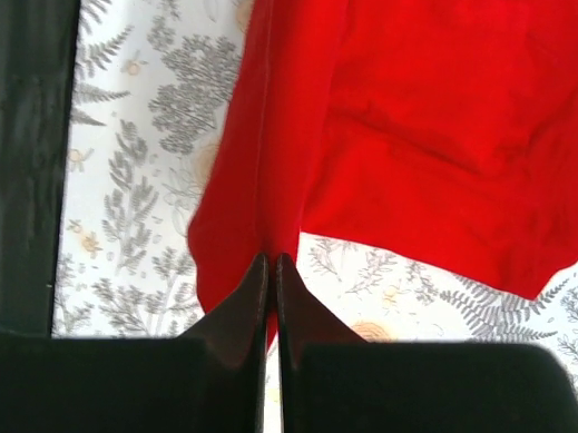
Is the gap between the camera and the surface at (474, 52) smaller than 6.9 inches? No
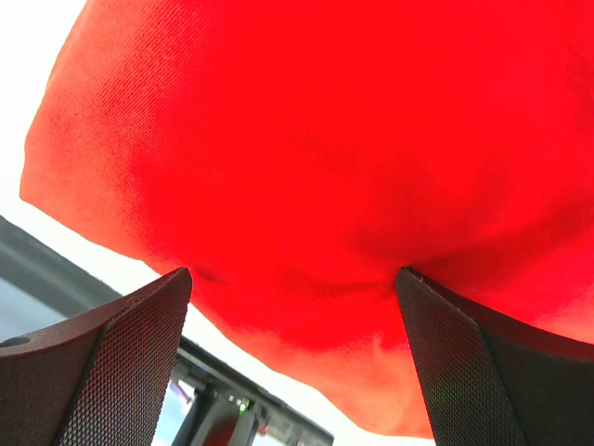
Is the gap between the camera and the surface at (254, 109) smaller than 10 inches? Yes
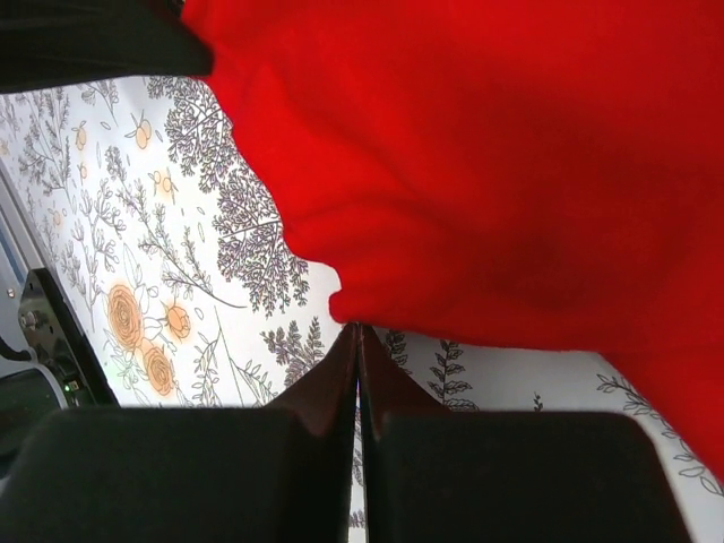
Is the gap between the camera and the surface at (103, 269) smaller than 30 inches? Yes
